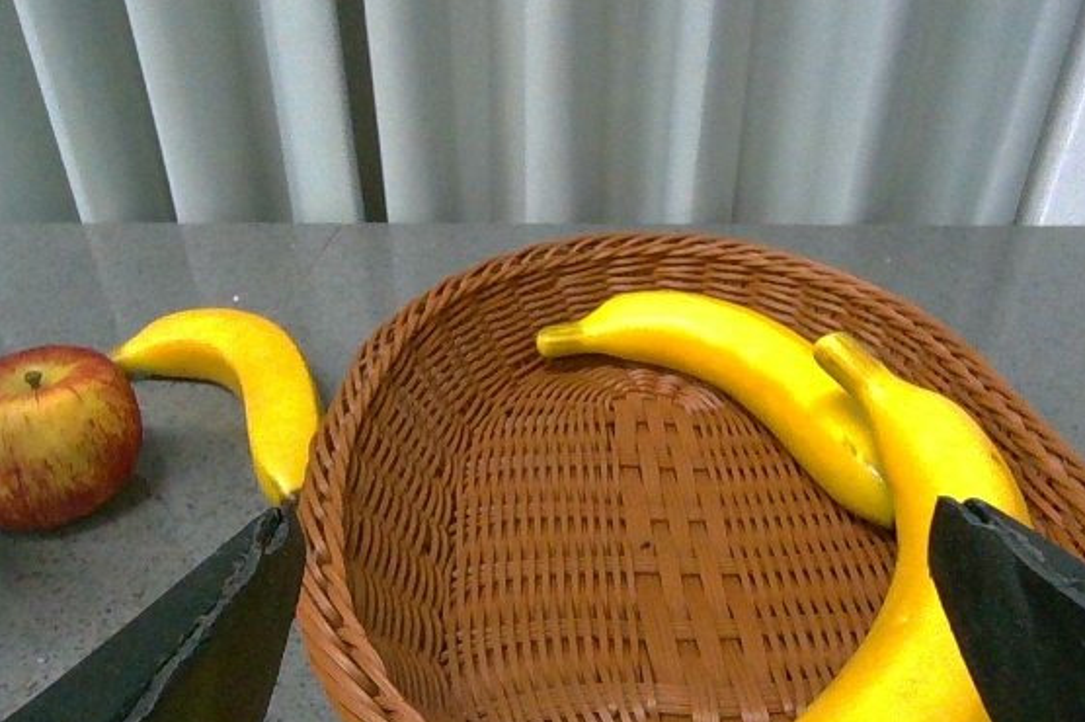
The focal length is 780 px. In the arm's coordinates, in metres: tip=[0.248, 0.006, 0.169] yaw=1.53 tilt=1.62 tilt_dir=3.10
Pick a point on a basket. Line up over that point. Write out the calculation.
Basket: pixel (582, 590)
Where the gripper would land: below the picture
Offset right in the picture ≈ 0.006 m
Offset up in the picture ≈ 0.128 m
Picture right, in the arm's axes = (cos(yaw), sin(yaw)) = (cos(1.53), sin(1.53)) = (0.041, 0.999)
Picture up, in the arm's axes = (-sin(yaw), cos(yaw)) = (-0.999, 0.041)
Move = offset right × picture right + offset up × picture up = 0.006 × (0.041, 0.999) + 0.128 × (-0.999, 0.041) = (-0.128, 0.011) m
New position = tip + move = (0.248, 0.006) + (-0.128, 0.011) = (0.120, 0.017) m
Distance to move = √((-0.128)² + 0.011²) = 0.128 m
Already lined up (within 0.02 m)? 0.128 ≥ 0.02, so no
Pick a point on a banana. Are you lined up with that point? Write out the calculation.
Banana: pixel (713, 338)
Where the gripper would land: below the picture
Offset right in the picture ≈ 0.074 m
Offset up in the picture ≈ 0.249 m
Picture right, in the arm's axes = (cos(yaw), sin(yaw)) = (cos(1.53), sin(1.53)) = (0.041, 0.999)
Picture up, in the arm's axes = (-sin(yaw), cos(yaw)) = (-0.999, 0.041)
Move = offset right × picture right + offset up × picture up = 0.074 × (0.041, 0.999) + 0.249 × (-0.999, 0.041) = (-0.246, 0.084) m
New position = tip + move = (0.248, 0.006) + (-0.246, 0.084) = (0.002, 0.090) m
Distance to move = √((-0.246)² + 0.084²) = 0.260 m
Lined up (within 0.02 m)? 0.260 ≥ 0.02, so no
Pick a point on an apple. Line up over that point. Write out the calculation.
Apple: pixel (36, 430)
Where the gripper would land: below the picture
Offset right in the picture ≈ -0.205 m
Offset up in the picture ≈ 0.172 m
Picture right, in the arm's axes = (cos(yaw), sin(yaw)) = (cos(1.53), sin(1.53)) = (0.041, 0.999)
Picture up, in the arm's axes = (-sin(yaw), cos(yaw)) = (-0.999, 0.041)
Move = offset right × picture right + offset up × picture up = -0.205 × (0.041, 0.999) + 0.172 × (-0.999, 0.041) = (-0.180, -0.198) m
New position = tip + move = (0.248, 0.006) + (-0.180, -0.198) = (0.068, -0.192) m
Distance to move = √((-0.180)² + (-0.198)²) = 0.268 m
Already lined up (within 0.02 m)? 0.268 ≥ 0.02, so no
